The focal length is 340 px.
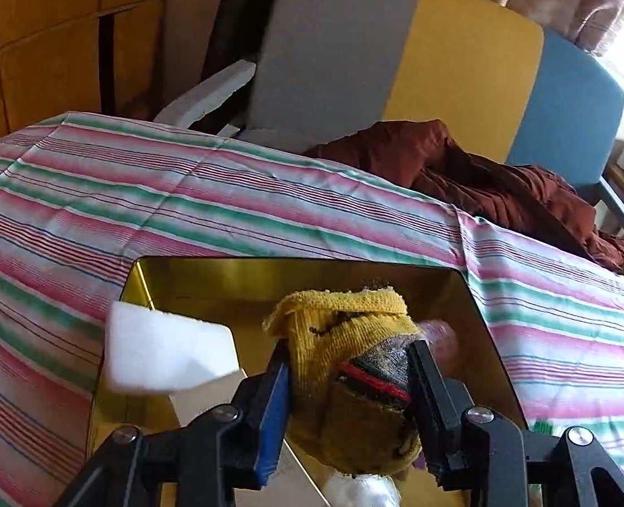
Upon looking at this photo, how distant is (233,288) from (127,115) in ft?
3.407

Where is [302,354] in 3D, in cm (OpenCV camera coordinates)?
(-0.3, 3.1, 10.3)

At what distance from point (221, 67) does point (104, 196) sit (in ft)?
2.413

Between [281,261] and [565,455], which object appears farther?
[281,261]

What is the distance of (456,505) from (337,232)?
28.8 centimetres

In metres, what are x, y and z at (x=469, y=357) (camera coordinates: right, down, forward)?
(0.125, 0.085, 0.247)

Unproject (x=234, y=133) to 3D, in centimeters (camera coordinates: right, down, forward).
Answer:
(-22.6, -34.0, 92.4)

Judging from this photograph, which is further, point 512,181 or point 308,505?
point 512,181

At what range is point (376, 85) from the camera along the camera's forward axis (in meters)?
0.815

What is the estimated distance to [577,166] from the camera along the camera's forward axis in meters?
0.795

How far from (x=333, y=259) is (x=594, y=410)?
1.061 feet

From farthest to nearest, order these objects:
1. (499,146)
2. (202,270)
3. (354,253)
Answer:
(499,146), (354,253), (202,270)

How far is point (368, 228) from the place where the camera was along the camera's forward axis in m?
0.383

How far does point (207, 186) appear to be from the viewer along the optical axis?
0.395 meters

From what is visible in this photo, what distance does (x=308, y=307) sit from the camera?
0.111 metres

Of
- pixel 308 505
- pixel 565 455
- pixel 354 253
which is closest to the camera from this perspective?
pixel 565 455

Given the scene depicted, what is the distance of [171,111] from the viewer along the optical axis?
568 mm

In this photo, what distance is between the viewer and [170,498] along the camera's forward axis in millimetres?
135

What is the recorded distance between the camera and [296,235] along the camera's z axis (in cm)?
35.7

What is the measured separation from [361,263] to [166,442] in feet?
0.713

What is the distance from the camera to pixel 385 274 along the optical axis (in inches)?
10.95

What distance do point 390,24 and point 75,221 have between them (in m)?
0.828
